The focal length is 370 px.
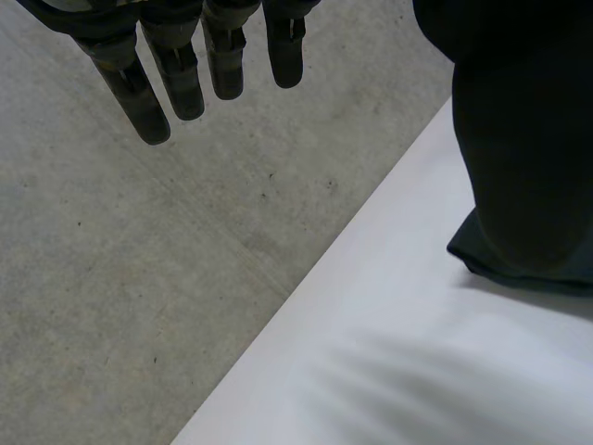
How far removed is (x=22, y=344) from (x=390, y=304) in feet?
1.583

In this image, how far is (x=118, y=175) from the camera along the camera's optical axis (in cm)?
55.4

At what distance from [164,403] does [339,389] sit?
34.4 cm

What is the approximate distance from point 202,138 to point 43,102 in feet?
0.760

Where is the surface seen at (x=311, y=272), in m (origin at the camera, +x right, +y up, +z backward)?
(0.025, -0.081, -0.637)

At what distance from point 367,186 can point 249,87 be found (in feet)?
0.960

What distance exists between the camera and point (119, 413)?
51.4 cm

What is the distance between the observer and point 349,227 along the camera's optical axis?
67.2 centimetres

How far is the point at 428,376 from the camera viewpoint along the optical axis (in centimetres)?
25.3

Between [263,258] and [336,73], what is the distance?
404mm

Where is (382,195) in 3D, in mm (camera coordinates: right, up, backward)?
(155, 56, -665)

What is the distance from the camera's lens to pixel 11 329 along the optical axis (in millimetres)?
480

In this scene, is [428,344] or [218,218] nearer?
[428,344]

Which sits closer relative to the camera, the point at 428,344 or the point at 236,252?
the point at 428,344

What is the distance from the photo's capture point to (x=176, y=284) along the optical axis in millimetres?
566

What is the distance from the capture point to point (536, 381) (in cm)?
19.6

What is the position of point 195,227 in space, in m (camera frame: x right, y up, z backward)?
(-0.164, -0.003, -0.589)

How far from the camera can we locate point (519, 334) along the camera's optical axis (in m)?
0.225

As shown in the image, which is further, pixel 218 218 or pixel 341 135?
pixel 341 135

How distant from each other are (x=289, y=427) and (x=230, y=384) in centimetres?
22.6

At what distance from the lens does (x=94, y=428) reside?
500 millimetres

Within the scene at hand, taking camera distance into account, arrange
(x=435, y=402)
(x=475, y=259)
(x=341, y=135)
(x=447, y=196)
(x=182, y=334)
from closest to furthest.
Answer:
(x=435, y=402) < (x=475, y=259) < (x=447, y=196) < (x=182, y=334) < (x=341, y=135)

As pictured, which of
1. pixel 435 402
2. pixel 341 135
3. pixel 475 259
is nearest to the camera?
pixel 435 402
